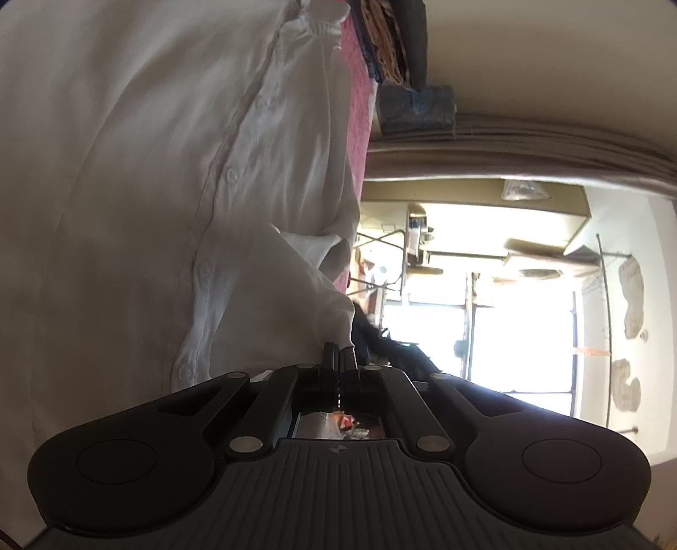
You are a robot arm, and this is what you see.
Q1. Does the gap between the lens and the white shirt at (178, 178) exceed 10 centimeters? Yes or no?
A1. Yes.

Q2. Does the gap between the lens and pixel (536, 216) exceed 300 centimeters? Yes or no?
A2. No.

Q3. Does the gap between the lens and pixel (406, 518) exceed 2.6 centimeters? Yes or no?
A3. Yes.

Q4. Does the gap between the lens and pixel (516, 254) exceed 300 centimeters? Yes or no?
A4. No.

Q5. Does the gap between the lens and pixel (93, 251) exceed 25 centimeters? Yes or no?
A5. No.

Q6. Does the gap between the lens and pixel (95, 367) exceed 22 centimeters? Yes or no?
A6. No.

